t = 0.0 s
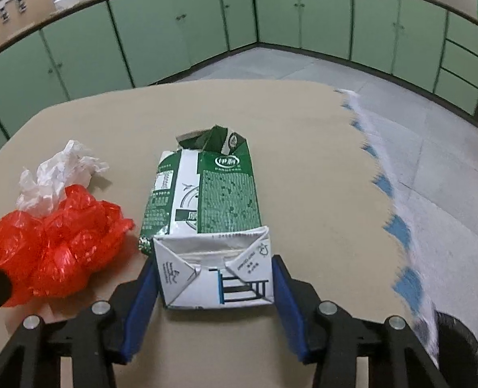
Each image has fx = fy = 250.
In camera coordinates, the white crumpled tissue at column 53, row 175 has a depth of 13.9cm.
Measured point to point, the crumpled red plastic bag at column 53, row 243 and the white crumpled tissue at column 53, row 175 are 5.8cm apart.
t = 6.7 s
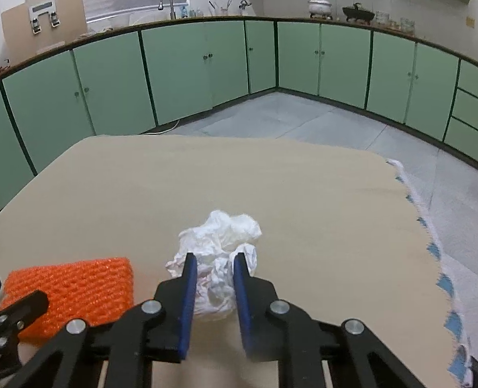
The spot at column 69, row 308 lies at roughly 12.8cm from the camera.
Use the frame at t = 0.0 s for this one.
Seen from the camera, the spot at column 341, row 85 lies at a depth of 141.6cm.
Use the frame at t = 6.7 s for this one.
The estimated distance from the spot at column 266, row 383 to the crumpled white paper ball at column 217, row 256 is 8.7cm.
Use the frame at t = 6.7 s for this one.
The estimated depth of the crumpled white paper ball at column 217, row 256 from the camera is 12.6cm.
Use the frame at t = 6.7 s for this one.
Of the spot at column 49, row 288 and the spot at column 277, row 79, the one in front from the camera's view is the spot at column 49, row 288.
